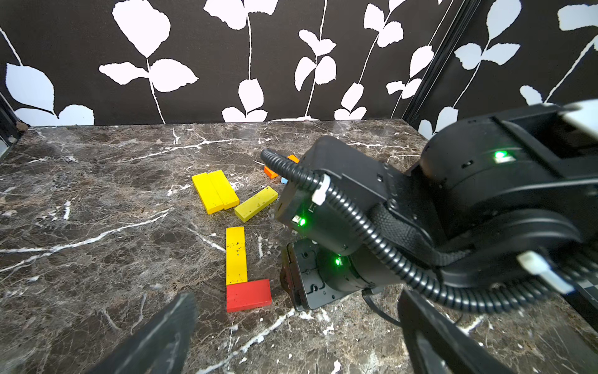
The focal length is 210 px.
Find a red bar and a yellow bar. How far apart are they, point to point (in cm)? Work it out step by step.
Red bar: pixel (248, 295), depth ≈ 28.6 cm
Yellow bar: pixel (235, 232), depth ≈ 35.1 cm
Gap in the image plane ≈ 7.4 cm
Depth gap = 35.1 - 28.6 = 6.5 cm
Distance = √(gap in the image plane² + depth gap²) = √(7.4² + 6.5²) = 9.8 cm
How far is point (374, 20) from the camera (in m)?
0.61
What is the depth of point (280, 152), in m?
0.55
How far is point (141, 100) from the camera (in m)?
0.53
